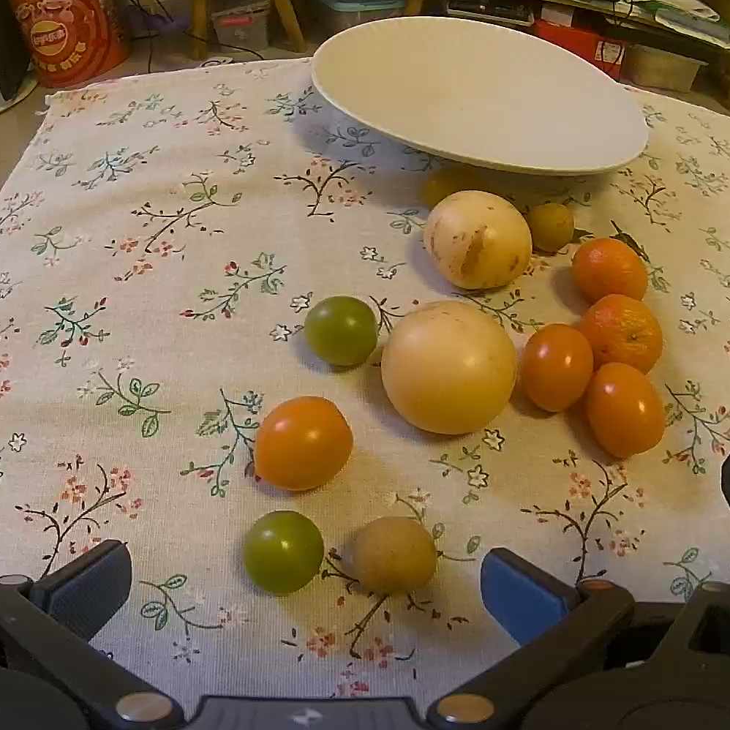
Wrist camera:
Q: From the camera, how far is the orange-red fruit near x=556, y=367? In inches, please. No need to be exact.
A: Its depth is about 8 inches.
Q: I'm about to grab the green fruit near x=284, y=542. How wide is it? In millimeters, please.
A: 27 millimeters
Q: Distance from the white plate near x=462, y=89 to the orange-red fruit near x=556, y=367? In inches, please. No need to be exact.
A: roughly 10 inches
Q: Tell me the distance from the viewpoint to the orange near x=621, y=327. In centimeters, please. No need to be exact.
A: It's about 20 centimeters away.
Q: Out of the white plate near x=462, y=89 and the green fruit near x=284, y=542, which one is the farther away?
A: the white plate
